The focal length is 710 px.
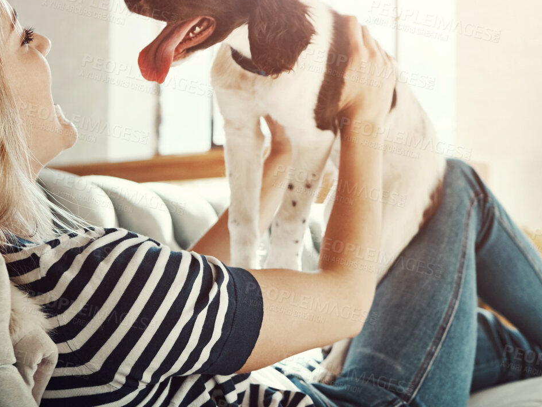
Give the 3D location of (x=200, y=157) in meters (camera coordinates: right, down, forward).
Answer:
(-0.13, -0.08, 1.32)

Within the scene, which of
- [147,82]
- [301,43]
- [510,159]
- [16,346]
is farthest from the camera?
[510,159]

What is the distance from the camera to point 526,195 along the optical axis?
236cm

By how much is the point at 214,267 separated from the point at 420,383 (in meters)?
0.36

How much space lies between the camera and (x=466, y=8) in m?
2.41

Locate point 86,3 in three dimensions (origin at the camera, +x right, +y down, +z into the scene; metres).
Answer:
(-0.35, -0.38, 1.38)

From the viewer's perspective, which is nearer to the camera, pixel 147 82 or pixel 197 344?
pixel 197 344

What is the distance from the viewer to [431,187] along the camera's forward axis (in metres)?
0.99

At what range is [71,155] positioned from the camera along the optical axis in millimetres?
2088

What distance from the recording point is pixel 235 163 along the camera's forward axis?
93 centimetres

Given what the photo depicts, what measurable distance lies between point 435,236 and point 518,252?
0.18 meters

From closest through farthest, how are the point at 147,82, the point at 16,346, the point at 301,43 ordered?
the point at 16,346, the point at 301,43, the point at 147,82

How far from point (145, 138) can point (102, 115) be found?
0.11 m

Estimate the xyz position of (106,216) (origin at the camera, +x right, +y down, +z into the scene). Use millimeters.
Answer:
(-270, 22, 1200)

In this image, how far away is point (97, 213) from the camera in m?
1.17

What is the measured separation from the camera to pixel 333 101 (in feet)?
2.84

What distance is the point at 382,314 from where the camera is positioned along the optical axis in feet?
3.11

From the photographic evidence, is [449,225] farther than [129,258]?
Yes

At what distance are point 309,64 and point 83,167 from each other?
0.92m

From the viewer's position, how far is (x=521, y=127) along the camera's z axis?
236 cm

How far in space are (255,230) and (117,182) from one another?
47cm

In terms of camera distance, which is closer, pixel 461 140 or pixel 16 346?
pixel 16 346

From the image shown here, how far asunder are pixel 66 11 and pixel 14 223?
922mm
